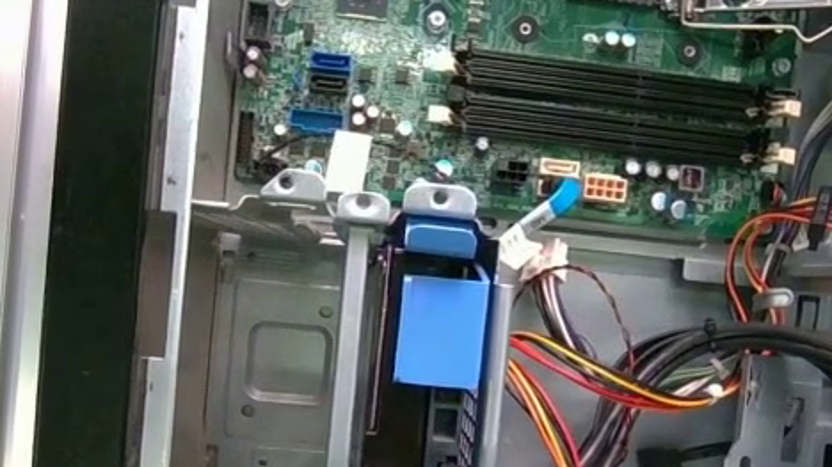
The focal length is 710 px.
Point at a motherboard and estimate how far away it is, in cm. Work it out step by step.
Location: (477, 18)
Opposite edges: (248, 8), (795, 56)
Size in the image = √((795 - 248)² + (56 - 8)²) = 549 px
True size ≈ 24.4 cm
Distance from the camera = focal length × true size / size in the image = 710 × 24.4 / 549 = 31.6 cm
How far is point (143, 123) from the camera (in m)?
0.15
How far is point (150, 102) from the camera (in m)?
0.15
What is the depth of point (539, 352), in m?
0.27
